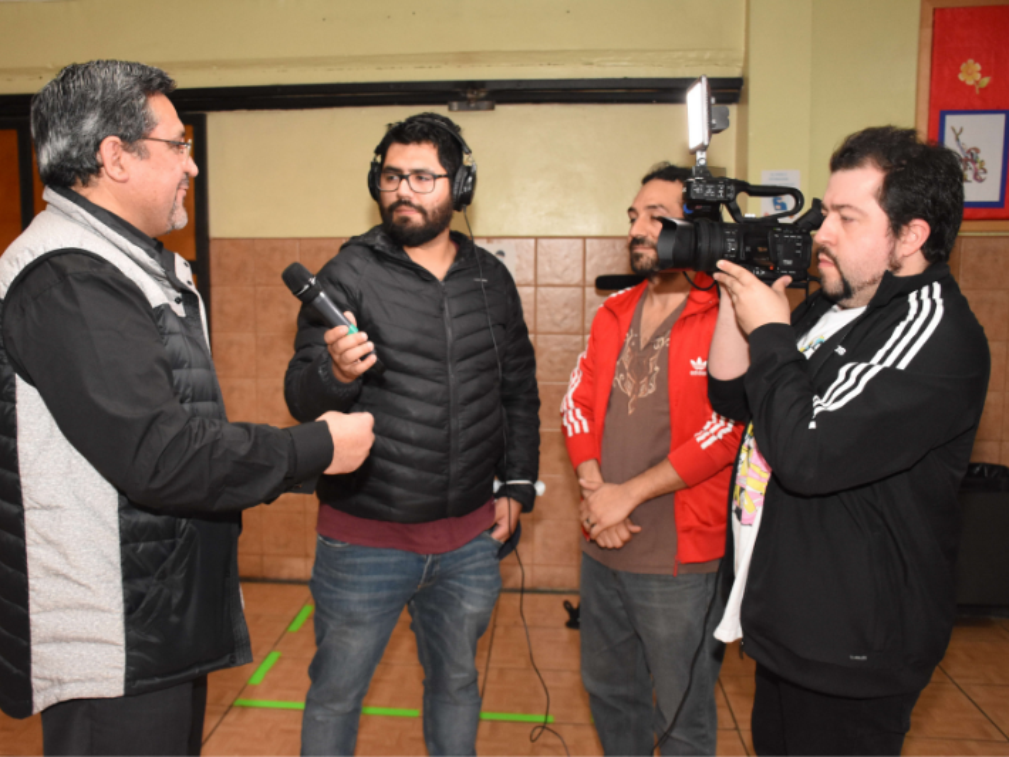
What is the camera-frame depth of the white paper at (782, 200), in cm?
307.2
